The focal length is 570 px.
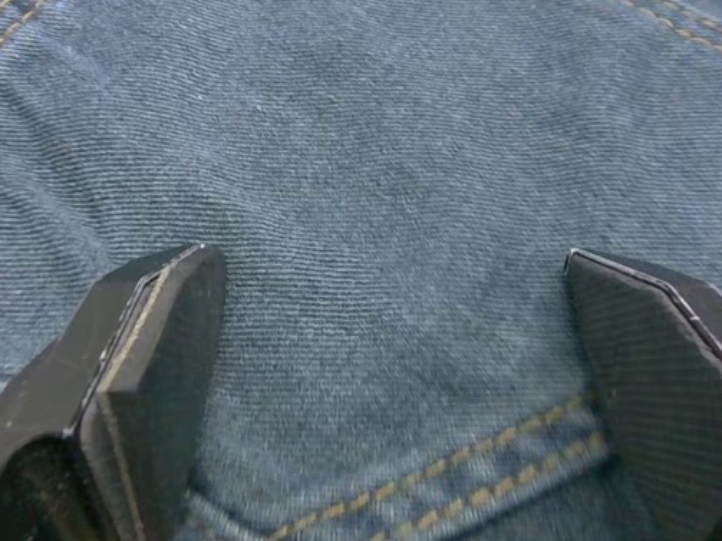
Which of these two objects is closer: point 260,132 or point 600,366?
point 600,366

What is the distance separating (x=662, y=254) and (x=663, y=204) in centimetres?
1.0

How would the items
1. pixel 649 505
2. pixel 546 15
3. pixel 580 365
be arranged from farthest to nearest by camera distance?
pixel 546 15
pixel 580 365
pixel 649 505

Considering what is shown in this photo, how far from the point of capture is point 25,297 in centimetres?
9.4

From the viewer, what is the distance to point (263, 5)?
0.118 metres

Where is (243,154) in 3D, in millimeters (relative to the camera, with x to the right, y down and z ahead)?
(-23, -23, 109)

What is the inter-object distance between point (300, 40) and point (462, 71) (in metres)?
0.034

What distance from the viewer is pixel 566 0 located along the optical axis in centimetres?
12.5

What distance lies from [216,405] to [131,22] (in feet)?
0.264

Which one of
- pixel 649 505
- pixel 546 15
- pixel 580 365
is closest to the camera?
pixel 649 505

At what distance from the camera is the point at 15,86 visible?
106mm

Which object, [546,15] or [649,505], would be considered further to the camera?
[546,15]

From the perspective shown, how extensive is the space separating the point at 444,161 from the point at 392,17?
3.5cm

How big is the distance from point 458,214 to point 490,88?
3.0cm

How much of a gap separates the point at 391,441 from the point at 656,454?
0.128ft

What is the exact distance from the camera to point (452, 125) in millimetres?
113

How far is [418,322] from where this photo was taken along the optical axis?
0.100 m

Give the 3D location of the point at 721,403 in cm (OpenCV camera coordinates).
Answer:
(4.1, 1.5, 6.4)

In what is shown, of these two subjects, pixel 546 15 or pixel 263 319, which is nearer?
pixel 263 319

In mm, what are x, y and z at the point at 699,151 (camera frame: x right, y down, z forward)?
(69, -24, 114)

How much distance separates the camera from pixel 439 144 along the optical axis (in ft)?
0.367

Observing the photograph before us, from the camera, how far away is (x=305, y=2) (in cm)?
11.9

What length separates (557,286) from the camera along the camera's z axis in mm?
104
